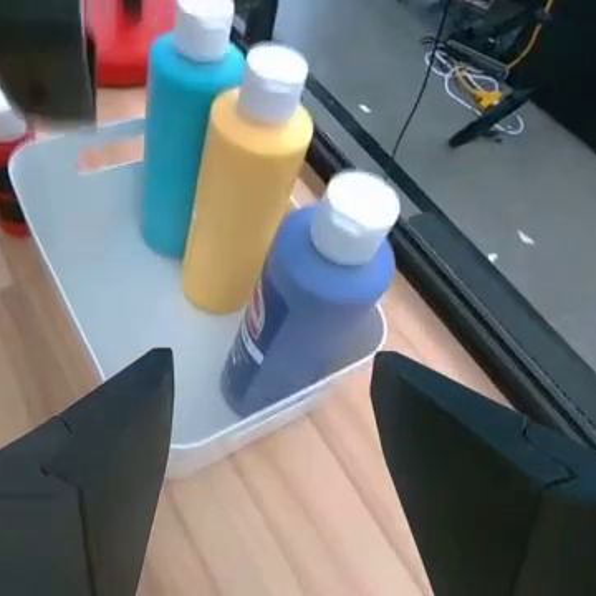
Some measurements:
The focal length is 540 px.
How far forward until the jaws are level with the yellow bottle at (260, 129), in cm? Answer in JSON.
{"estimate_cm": 16.1}
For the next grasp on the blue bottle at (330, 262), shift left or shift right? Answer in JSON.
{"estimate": "right"}
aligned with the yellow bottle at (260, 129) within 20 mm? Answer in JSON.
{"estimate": false}
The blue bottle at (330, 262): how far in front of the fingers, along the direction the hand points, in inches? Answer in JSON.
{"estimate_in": 3.7}
